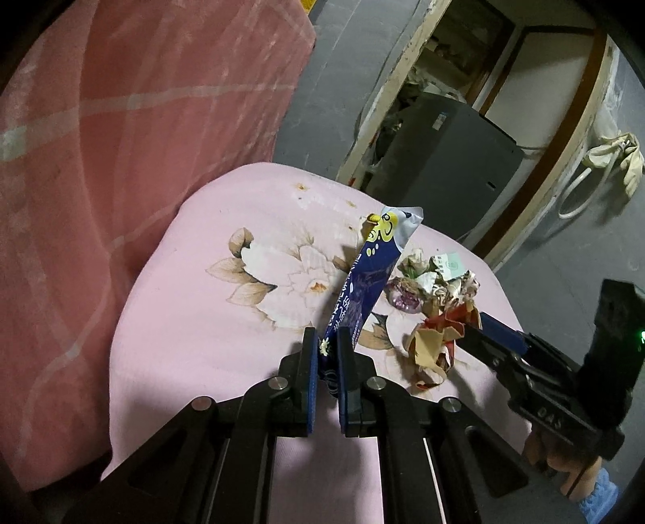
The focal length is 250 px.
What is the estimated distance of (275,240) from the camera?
0.630ft

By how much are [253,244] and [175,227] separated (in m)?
0.071

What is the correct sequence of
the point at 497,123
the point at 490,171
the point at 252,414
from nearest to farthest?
the point at 252,414, the point at 490,171, the point at 497,123

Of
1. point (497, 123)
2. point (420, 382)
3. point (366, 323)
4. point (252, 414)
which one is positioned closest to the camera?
point (252, 414)

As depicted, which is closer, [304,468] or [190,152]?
[304,468]

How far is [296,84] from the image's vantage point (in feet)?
1.398

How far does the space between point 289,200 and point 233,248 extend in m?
0.100

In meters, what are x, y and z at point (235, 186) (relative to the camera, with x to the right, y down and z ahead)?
(-0.092, -0.088, 0.233)

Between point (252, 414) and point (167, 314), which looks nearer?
point (252, 414)

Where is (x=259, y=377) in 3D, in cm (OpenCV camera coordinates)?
(-3.3, 5.4, 11.6)

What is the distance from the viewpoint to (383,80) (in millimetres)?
482

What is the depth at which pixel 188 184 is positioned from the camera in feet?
0.683

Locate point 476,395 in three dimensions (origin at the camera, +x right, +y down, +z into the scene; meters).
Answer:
(0.125, 0.101, 0.155)

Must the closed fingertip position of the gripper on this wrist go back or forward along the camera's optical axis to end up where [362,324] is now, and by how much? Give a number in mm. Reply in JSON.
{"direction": "forward", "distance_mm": 26}

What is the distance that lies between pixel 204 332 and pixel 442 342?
0.149 metres

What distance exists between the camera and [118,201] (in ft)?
0.367

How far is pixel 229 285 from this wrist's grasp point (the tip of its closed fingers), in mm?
67

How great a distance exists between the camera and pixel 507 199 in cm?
98.9

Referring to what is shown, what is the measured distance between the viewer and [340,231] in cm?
25.0

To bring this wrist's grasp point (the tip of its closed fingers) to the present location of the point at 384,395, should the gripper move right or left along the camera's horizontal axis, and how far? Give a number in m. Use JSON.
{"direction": "right", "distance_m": 0.019}

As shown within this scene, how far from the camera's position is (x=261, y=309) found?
0.473ft

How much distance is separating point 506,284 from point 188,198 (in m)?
1.162

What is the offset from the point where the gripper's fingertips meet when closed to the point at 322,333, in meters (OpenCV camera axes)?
(-0.001, 0.003, 0.018)

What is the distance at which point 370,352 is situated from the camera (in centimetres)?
15.2

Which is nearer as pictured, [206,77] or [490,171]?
[206,77]

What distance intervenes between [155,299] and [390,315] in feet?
0.549

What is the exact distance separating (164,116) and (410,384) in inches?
9.47
